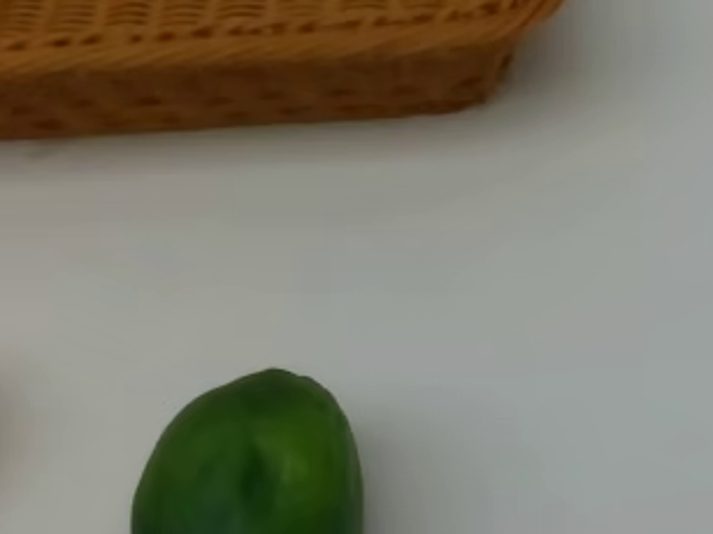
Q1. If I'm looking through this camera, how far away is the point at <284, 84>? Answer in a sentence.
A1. It's roughly 0.536m from the lens.

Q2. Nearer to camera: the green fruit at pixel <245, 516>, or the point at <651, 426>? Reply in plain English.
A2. The green fruit at pixel <245, 516>, by the look of it.

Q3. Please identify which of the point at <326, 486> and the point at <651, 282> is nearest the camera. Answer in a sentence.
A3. It looks like the point at <326, 486> is nearer.

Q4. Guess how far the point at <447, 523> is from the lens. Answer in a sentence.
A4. I'd estimate 0.432m.

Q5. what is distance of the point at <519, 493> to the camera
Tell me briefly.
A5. 0.435m or so.

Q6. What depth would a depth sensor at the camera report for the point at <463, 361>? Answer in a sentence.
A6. Its depth is about 0.473m.

